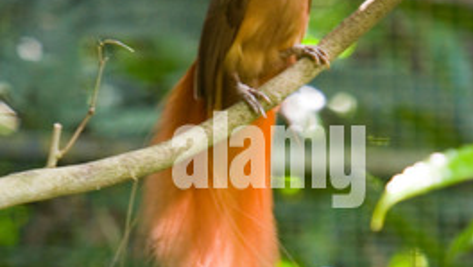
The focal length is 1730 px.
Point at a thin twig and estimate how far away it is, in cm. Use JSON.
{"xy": [90, 111], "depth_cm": 127.2}
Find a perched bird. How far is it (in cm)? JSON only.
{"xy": [233, 217], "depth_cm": 154.9}
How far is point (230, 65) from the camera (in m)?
1.538
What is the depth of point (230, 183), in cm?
155.6
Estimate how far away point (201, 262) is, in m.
1.494
